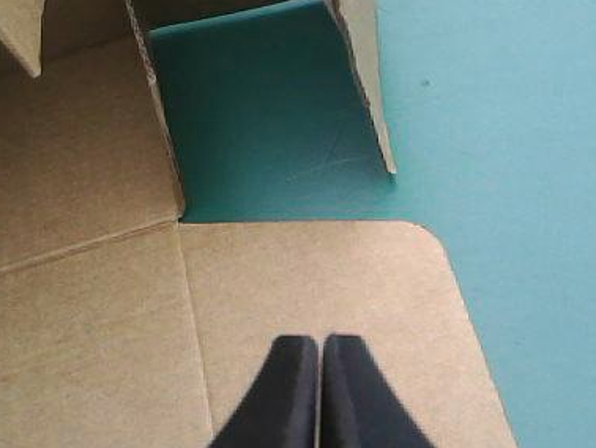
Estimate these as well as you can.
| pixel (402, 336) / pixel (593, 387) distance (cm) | 6 |
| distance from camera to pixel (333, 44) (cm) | 33 |
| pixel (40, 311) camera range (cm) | 30 |
